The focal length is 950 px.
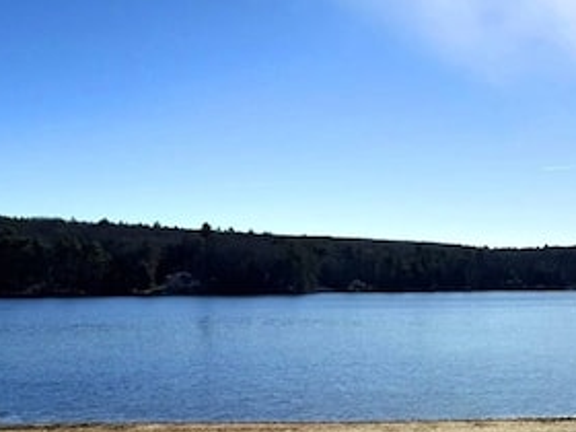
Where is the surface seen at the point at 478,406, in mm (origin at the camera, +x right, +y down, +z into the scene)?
(5208, 5214, 25437)

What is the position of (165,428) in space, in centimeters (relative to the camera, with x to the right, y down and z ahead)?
(-264, 464, 2074)

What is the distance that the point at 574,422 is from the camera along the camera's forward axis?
19.5 meters

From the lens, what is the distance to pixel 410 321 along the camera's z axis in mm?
68361

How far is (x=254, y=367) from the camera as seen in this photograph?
36.9 m

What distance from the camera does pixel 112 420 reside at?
24194mm

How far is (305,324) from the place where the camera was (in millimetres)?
65667

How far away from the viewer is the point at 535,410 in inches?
955

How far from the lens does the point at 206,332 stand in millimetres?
57471

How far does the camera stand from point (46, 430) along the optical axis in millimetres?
21047

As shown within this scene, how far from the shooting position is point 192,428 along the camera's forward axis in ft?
67.8

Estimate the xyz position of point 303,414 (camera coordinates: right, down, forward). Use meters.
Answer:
(0.41, 5.22, 24.72)
